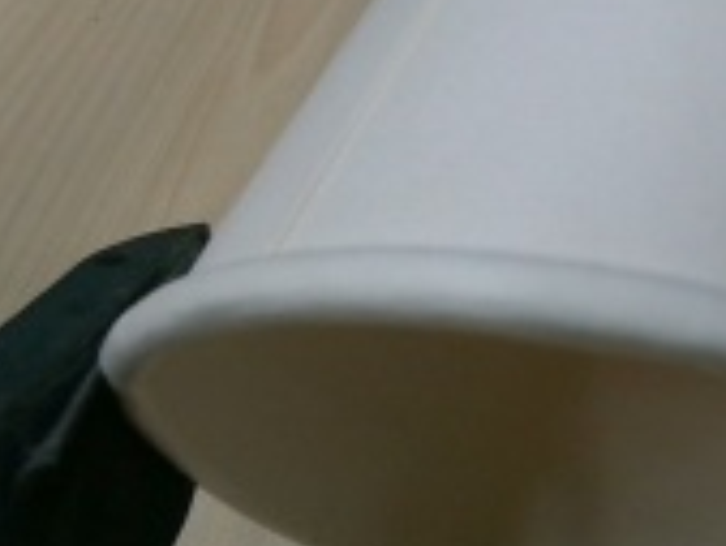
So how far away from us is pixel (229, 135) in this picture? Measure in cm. 27.2
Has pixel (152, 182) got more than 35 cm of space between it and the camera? no
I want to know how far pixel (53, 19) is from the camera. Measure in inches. 13.6
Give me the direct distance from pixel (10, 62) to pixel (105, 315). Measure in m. 0.285
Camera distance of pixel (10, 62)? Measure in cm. 33.4
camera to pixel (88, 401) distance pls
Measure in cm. 7.2
